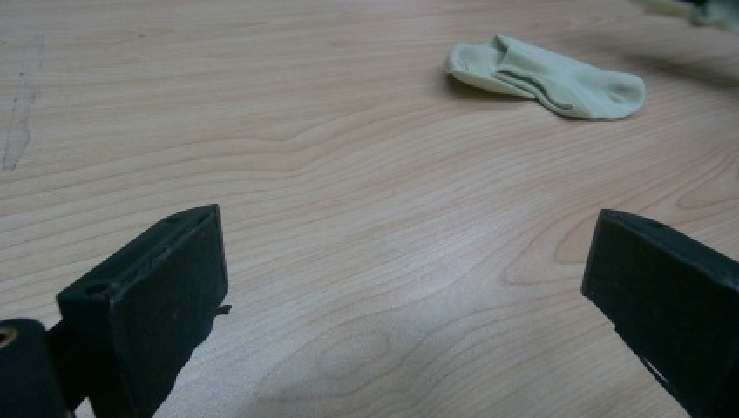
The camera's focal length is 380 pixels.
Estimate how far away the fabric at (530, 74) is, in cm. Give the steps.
Physical size ≈ 13.2 cm
Opposite edges: (453, 50), (638, 108)
Size in pixels = √((638 - 453)² + (108 - 50)²) = 194 px
Depth = focal length · physical size / size in pixels = 380 · 13.2 / 194 = 25.9 cm
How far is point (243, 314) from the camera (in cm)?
13.0
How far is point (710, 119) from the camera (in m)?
0.26
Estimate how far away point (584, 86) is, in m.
0.27
